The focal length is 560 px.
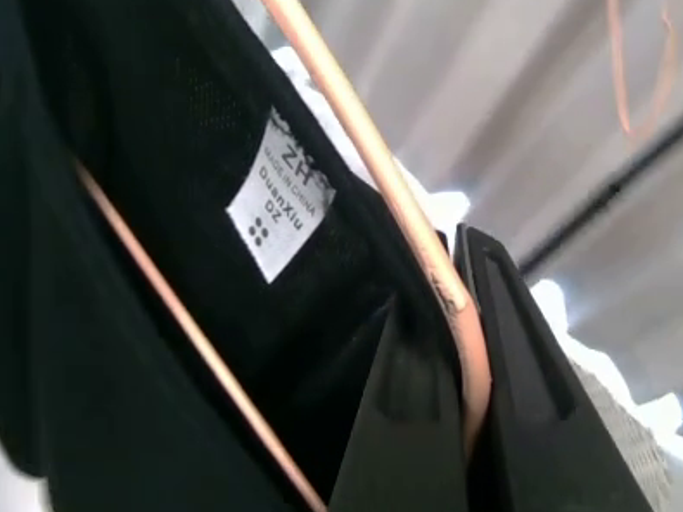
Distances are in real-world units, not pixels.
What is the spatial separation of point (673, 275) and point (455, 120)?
0.604 meters

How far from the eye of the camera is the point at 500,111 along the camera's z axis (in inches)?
47.86

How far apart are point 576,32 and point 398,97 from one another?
1.574ft

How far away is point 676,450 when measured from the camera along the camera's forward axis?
1379mm

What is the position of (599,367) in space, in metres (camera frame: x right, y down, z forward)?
(0.671, 0.291, 1.386)

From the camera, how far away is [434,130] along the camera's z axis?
1369 millimetres

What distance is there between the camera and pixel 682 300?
115.5 centimetres

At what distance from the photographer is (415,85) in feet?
4.384

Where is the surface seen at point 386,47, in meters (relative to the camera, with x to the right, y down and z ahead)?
(0.111, -0.499, 1.338)

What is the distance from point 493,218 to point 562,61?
1.387 ft

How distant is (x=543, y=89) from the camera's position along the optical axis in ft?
3.677

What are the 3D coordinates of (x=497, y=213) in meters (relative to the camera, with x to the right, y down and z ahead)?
(0.386, -0.105, 1.350)

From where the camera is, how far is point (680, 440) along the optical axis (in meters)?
1.376

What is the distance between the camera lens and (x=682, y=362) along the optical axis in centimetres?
123.2

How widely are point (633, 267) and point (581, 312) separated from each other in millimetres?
208

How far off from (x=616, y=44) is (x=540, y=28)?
0.524 ft

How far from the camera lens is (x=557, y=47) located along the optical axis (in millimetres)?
1058

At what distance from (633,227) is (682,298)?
203mm
